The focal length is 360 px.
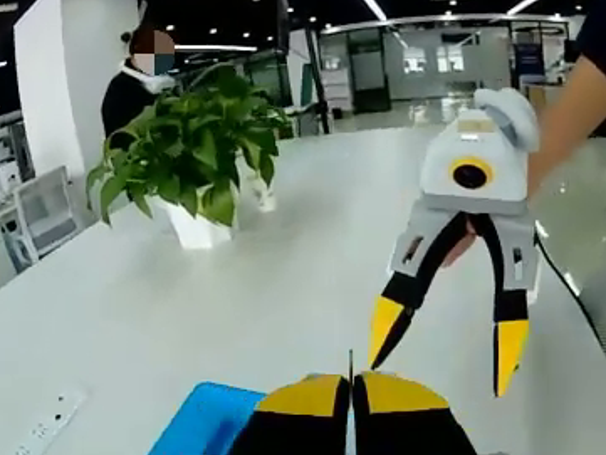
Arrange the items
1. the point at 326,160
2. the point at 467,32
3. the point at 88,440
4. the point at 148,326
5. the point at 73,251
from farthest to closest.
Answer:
the point at 467,32, the point at 326,160, the point at 73,251, the point at 148,326, the point at 88,440

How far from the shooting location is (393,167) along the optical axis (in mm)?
1004

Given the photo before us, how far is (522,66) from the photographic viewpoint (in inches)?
187.85

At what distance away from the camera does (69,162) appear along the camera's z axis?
2.617 meters

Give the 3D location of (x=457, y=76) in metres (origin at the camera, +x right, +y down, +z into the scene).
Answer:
(2.447, -2.454, 4.967)

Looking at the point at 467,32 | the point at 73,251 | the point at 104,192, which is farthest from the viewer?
the point at 467,32

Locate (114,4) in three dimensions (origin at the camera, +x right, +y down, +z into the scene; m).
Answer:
(-1.948, -2.142, 2.633)

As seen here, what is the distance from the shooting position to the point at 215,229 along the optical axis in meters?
0.682

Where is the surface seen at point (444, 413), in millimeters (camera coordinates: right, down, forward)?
(33, 47, 74)

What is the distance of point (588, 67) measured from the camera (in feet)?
0.755

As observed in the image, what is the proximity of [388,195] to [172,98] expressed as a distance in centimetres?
51.1

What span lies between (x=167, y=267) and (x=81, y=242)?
453 mm

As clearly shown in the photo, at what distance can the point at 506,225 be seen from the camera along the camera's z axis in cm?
21.8

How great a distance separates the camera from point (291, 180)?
1.044m

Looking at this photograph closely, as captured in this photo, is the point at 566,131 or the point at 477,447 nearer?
the point at 477,447

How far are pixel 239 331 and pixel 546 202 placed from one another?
3.028 m

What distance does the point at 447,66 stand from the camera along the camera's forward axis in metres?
4.944

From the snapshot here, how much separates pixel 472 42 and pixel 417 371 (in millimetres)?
6019

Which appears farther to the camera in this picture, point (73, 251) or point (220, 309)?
point (73, 251)

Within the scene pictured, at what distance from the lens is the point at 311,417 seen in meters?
0.082

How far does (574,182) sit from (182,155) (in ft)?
12.116

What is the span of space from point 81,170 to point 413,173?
9.248 ft

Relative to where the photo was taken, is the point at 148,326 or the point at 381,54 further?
the point at 381,54
